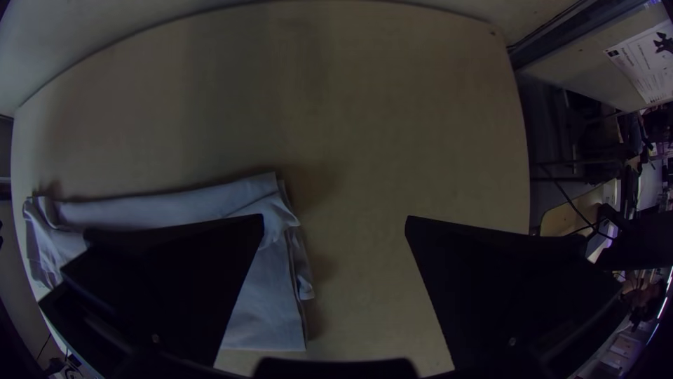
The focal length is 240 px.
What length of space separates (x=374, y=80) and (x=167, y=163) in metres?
0.242

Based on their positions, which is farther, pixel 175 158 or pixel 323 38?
pixel 323 38

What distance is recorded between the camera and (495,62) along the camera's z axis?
267 millimetres

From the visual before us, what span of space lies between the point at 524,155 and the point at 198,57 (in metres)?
0.436

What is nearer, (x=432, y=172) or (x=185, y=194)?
(x=185, y=194)

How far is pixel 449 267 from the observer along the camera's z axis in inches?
2.81

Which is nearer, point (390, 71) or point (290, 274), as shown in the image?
point (290, 274)

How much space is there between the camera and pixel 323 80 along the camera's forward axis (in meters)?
0.239

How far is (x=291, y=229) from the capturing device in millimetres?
222

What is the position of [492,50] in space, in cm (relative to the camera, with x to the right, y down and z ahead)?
(22.7, -15.8, 26.8)

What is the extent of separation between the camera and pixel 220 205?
211 millimetres

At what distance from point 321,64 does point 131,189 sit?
26.5 centimetres

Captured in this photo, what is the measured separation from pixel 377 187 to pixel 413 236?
0.138 metres

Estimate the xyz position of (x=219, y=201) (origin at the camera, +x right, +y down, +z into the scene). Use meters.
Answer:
(-0.110, 0.039, 0.210)

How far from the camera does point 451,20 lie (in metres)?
0.264

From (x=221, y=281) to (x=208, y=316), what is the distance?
1.4 centimetres

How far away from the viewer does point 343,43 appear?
245mm

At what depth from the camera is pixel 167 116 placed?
0.218m

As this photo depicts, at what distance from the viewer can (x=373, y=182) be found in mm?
238

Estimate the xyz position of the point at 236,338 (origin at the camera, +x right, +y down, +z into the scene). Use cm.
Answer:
(-11.4, 20.6, 20.5)

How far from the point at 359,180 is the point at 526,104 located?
67.6 centimetres
